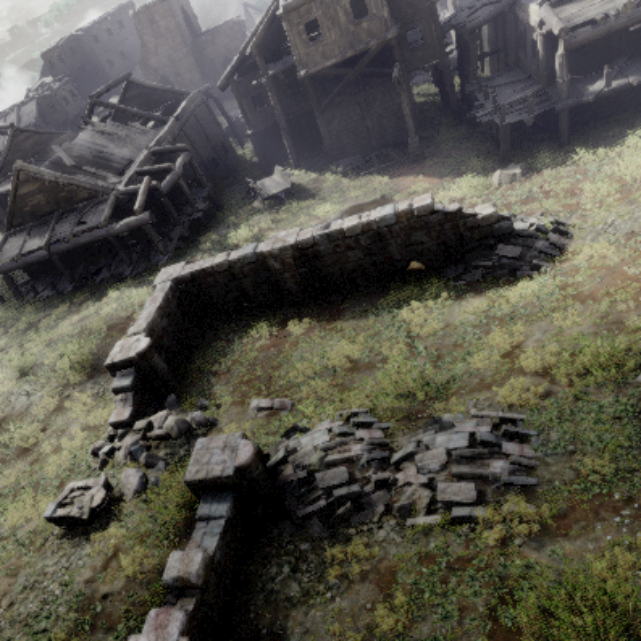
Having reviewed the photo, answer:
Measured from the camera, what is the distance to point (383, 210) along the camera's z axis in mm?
18327

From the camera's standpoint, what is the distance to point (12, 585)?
11827 millimetres

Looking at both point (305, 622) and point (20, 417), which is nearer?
point (305, 622)

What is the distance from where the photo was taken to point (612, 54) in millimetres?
24875

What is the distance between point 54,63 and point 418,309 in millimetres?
67529

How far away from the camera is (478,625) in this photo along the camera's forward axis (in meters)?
8.05

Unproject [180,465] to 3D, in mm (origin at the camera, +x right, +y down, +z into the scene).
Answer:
(-3750, 3885, 13079)

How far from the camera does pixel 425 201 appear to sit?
1786 cm

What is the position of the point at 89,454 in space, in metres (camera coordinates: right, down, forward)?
(-7.43, 4.32, 15.57)

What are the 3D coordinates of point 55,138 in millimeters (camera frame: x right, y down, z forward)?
(-22253, -15033, 43279)

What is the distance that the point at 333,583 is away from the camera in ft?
32.2

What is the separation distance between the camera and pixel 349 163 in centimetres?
3149

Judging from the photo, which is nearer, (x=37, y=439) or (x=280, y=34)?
(x=37, y=439)

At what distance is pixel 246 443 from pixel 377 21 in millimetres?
23651

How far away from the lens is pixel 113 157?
30831 millimetres

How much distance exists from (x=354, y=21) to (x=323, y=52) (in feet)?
6.28

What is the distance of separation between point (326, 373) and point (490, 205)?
7.85 meters

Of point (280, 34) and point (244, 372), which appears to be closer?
point (244, 372)

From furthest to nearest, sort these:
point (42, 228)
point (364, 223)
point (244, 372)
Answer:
point (42, 228)
point (364, 223)
point (244, 372)

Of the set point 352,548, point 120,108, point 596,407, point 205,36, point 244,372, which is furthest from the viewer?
point 205,36

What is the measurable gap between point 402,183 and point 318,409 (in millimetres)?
16974

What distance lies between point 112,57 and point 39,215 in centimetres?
4529

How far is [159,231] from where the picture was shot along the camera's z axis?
29896mm
